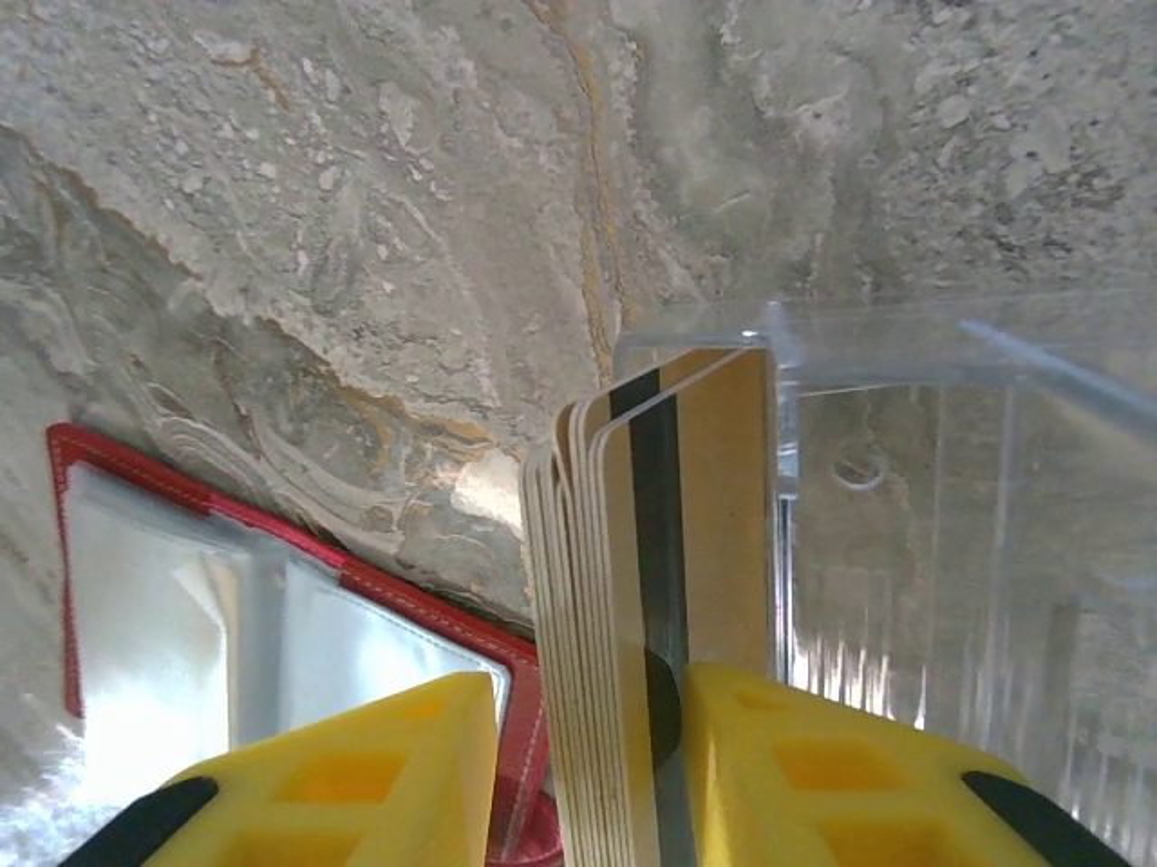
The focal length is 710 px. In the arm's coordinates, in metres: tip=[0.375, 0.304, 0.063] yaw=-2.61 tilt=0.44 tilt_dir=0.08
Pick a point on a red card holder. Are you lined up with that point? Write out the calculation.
Red card holder: at (525, 817)
Spot straight below the gripper: (588, 701)
Offset right in the image ≈ -0.035 m
Offset up in the image ≈ -0.068 m
Image right, in the arm's axes = (cos(yaw), sin(yaw)) = (cos(-2.61), sin(-2.61)) = (-0.862, -0.507)
Image up, in the arm's axes = (-sin(yaw), cos(yaw)) = (0.507, -0.862)
Move = offset right * image right + offset up * image up = -0.035 * (-0.862, -0.507) + (-0.068) * (0.507, -0.862) = (-0.004, 0.076) m
Target = tip + move = (0.375, 0.304) + (-0.004, 0.076) = (0.371, 0.380) m
Distance to move = sqrt((-0.004)^2 + 0.076^2) = 0.076 m
Lined up (within 0.02 m)? 0.076 >= 0.02, so no
